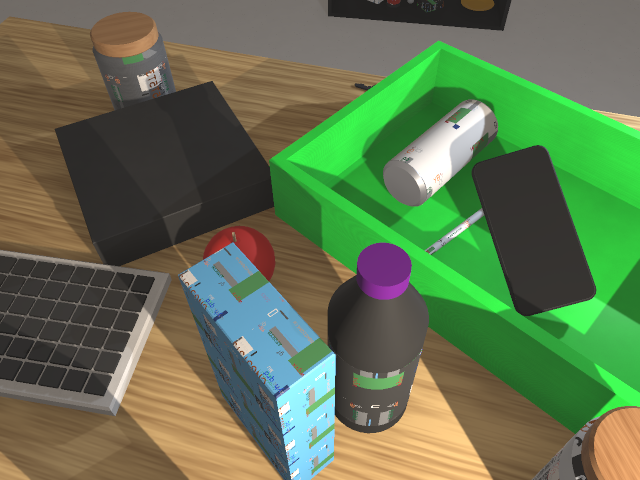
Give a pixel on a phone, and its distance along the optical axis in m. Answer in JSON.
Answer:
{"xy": [533, 231], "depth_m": 0.482}

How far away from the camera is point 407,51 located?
223.6cm

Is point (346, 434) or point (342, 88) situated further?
point (342, 88)

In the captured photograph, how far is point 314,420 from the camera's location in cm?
32.4

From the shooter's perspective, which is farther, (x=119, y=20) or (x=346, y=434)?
(x=119, y=20)

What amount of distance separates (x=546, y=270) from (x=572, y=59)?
202.2 centimetres

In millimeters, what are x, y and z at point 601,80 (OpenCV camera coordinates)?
(1058, -600, 2099)

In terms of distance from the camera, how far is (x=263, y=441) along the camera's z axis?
38.4 centimetres

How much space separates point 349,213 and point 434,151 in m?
0.13

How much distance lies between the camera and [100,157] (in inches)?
21.94

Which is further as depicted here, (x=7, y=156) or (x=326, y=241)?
(x=7, y=156)

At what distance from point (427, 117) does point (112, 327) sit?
411mm

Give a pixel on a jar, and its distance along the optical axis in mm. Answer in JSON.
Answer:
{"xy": [131, 58], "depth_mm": 589}

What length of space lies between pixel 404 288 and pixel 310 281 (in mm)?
211

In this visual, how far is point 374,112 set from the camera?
1.895 feet

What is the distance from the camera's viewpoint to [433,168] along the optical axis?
0.53 meters

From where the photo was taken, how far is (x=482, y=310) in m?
0.41

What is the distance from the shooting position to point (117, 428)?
42.8 centimetres

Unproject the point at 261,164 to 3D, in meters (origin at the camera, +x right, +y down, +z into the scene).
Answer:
(-0.057, -0.074, 0.548)
